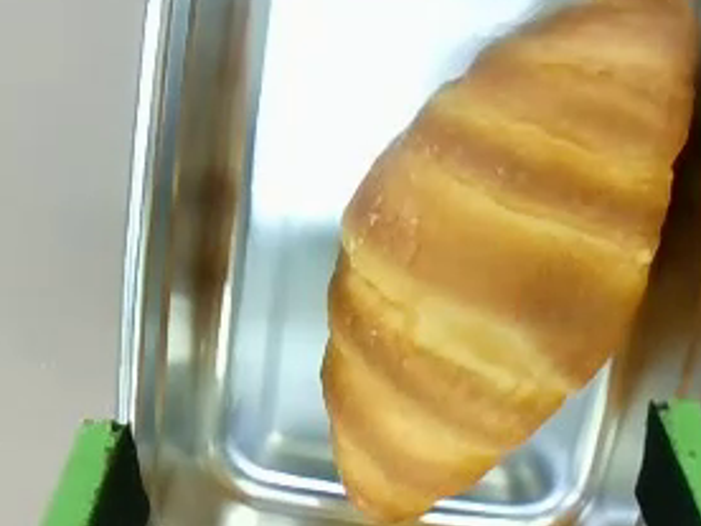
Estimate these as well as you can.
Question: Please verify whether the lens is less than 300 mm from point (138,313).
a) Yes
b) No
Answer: a)

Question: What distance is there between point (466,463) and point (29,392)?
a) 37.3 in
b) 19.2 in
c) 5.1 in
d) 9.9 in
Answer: c)

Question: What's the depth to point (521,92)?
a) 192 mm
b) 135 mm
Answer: a)

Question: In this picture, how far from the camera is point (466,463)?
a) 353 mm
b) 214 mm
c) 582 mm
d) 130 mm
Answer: b)

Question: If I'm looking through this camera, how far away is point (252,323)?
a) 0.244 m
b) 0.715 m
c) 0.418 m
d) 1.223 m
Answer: a)

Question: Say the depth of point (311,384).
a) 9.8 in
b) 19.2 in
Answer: a)

